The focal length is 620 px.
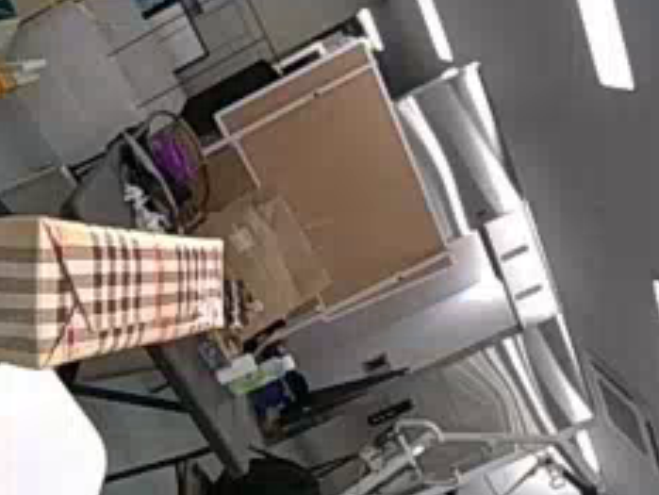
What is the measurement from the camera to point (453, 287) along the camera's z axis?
18.538 ft

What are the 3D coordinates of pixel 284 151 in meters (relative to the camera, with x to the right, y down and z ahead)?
(-0.271, -0.550, 3.561)

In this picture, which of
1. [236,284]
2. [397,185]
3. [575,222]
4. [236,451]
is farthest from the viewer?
[575,222]

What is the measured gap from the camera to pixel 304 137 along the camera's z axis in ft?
11.676

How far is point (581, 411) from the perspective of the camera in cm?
502.1

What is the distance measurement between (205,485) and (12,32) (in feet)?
8.091

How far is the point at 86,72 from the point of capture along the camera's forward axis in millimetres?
3312

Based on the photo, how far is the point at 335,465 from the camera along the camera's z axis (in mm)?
3458

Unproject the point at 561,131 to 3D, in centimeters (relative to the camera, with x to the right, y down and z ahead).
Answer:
(142.3, -71.5, 402.2)

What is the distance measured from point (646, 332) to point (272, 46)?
13.050 feet

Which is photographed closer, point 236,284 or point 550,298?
point 236,284

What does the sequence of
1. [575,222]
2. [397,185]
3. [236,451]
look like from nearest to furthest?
[236,451], [397,185], [575,222]

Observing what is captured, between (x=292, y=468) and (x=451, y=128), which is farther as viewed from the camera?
(x=451, y=128)

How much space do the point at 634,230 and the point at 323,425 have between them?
2450 mm

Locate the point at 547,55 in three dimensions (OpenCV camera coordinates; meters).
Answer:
(1.243, -1.109, 3.754)

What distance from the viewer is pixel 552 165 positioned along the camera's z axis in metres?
4.370

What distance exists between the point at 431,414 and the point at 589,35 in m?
2.806

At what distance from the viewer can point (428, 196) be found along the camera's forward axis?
3.890 meters

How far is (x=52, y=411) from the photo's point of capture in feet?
2.118

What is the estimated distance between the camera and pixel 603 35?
3.036 m

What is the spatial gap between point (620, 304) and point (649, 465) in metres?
1.691

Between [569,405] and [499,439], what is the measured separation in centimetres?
181.6

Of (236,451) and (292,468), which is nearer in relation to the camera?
(236,451)
